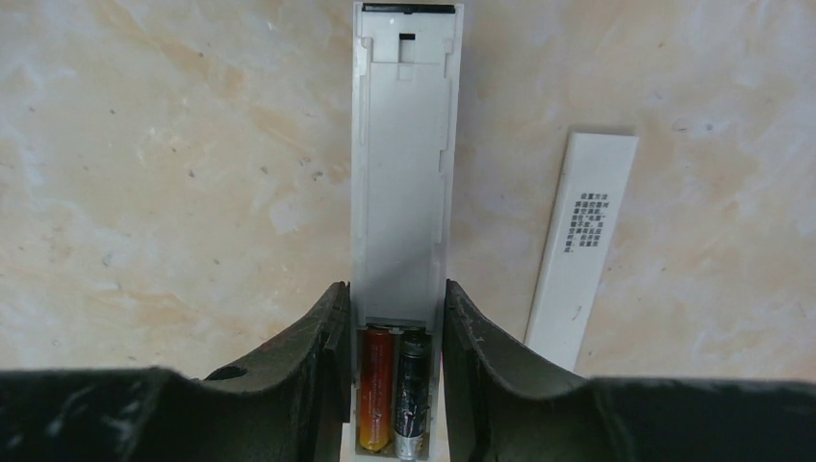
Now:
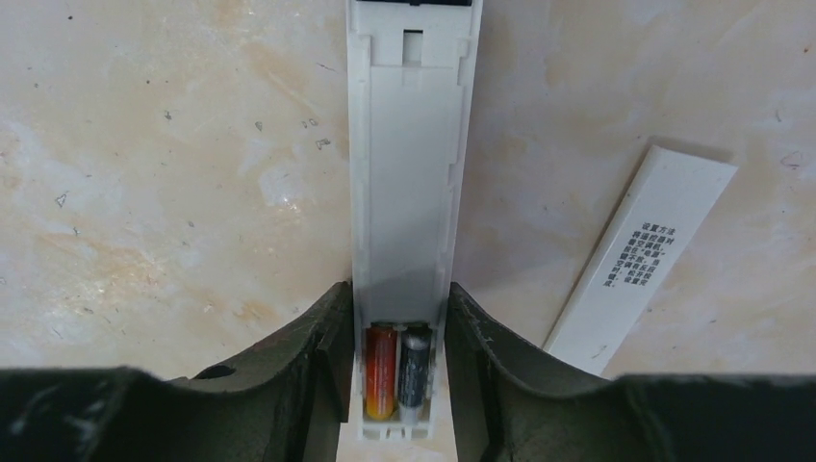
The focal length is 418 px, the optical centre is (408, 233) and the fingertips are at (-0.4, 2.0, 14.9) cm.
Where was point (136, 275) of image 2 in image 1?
[172, 317]
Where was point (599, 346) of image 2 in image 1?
[576, 308]
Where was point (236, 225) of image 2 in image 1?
[254, 256]
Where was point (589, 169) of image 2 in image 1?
[528, 159]
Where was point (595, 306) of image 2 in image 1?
[563, 271]
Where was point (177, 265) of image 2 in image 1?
[207, 300]
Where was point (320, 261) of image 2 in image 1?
[328, 274]
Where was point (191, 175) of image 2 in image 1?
[213, 219]
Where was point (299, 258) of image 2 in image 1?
[310, 275]
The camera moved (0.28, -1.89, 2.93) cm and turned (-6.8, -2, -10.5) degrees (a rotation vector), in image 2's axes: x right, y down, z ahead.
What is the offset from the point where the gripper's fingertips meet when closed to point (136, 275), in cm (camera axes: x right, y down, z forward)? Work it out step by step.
In image 1: (172, 317)
Lens distortion: small
Corrected for the turn = (172, 317) rotated by (6.8, 2, 10.5) degrees = (187, 224)
Disparity in x = 187 - 136 = 51 px
Pixels from centre = 187 - 408 = -221 px
Depth = (focal length · move right - pixels from centre · move ahead) / disparity = (418 · 0.28 - (-221) · 2.93) / 51 = (117.04 - (-647.53)) / 51 = 764.57 / 51 = 15.0 cm
Right of the camera = (x - centre x) · depth / focal length = (136 - 408) · 15.0 / 418 = -9.8 cm
Down from the camera = (y - centre y) · depth / focal length = (275 - 233) · 15.0 / 418 = 1.5 cm
From the fingertips = (right, down, depth) - fingertips = (-9.8, 1.5, 15.0) - (-0.4, 2.0, 14.9) = (-9.4, -0.5, 0.1) cm
Would the fingertips close on that exact spot? no
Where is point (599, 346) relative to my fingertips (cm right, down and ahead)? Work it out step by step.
In image 1: (576, 308)
Lens distortion: small
Corrected for the turn = (576, 308) rotated by (6.8, 2, 10.5) degrees = (578, 289)
Disparity in y = 289 - 346 = -57 px
Pixels from centre = 289 - 233 = 56 px
Depth = (focal length · move down - pixels from centre · move ahead) / disparity = (418 · (-1.89) - 56 · 2.93) / (-57) = (-790.02 - 164.08) / (-57) = -954.1 / (-57) = 16.7 cm
Right of the camera = (x - centre x) · depth / focal length = (599 - 408) · 16.7 / 418 = 7.6 cm
Down from the camera = (y - centre y) · depth / focal length = (346 - 233) · 16.7 / 418 = 4.5 cm
From the fingertips = (right, down, depth) - fingertips = (7.6, 4.5, 16.7) - (-0.4, 2.0, 14.9) = (8.0, 2.5, 1.8) cm
Would the fingertips close on that exact spot? no
